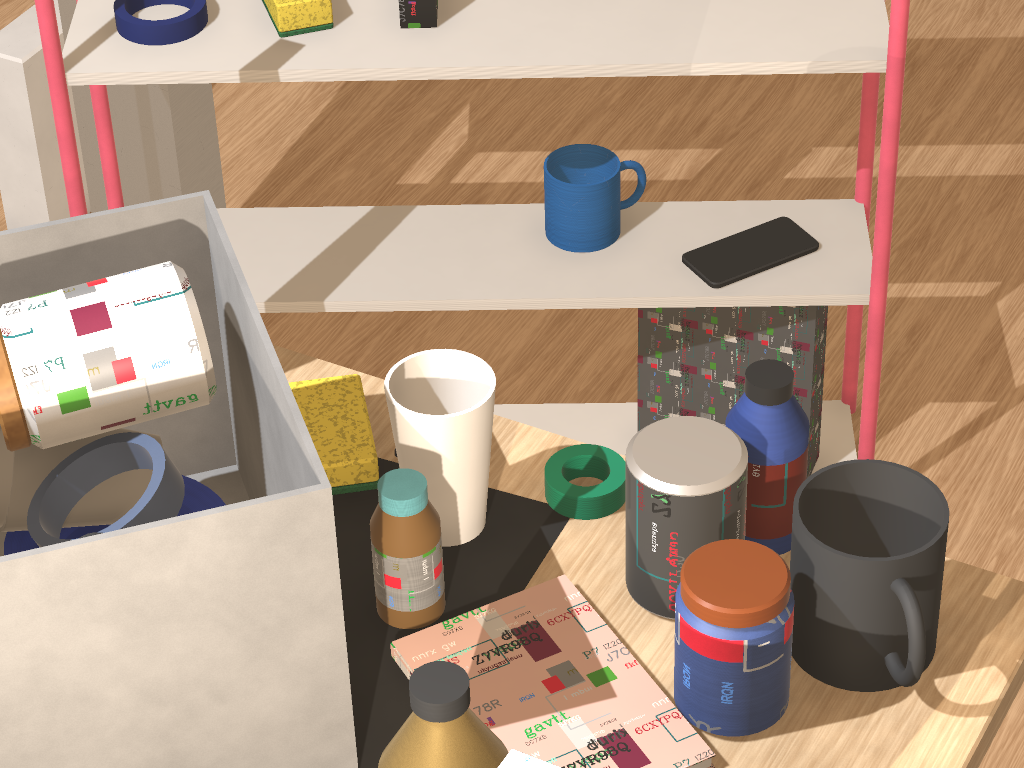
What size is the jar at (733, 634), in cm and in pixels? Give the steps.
True size ≈ 11.6 cm
Opposite edges: (732, 735), (735, 539)
Size in pixels = √((735 - 732)² + (735 - 539)²) = 196 px
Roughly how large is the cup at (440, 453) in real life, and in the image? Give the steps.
True size ≈ 11.0 cm
Opposite edges: (440, 349), (440, 522)
Size in pixels = 522 - 349 = 173 px
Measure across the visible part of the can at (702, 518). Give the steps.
True size ≈ 7.3 cm
Opposite edges: (625, 518), (745, 518)
Size in pixels = 745 - 625 = 120 px
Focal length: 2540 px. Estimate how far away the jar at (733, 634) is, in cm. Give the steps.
Distance from the camera = focal length × true size / size in pixels = 2540 × 11.6 / 196 = 150.3 cm
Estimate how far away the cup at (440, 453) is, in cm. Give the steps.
Distance from the camera = focal length × true size / size in pixels = 2540 × 11.0 / 173 = 161.5 cm
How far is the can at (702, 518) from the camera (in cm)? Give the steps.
Distance from the camera = focal length × true size / size in pixels = 2540 × 7.3 / 120 = 154.5 cm
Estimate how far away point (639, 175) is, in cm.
292.5
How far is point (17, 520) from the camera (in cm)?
154.5
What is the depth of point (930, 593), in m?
1.491
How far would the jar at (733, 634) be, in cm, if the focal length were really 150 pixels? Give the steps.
Distance from the camera = focal length × true size / size in pixels = 150 × 11.6 / 196 = 8.9 cm
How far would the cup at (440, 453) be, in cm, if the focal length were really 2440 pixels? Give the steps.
Distance from the camera = focal length × true size / size in pixels = 2440 × 11.0 / 173 = 155.1 cm
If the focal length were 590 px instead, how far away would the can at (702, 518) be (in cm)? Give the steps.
Distance from the camera = focal length × true size / size in pixels = 590 × 7.3 / 120 = 35.9 cm
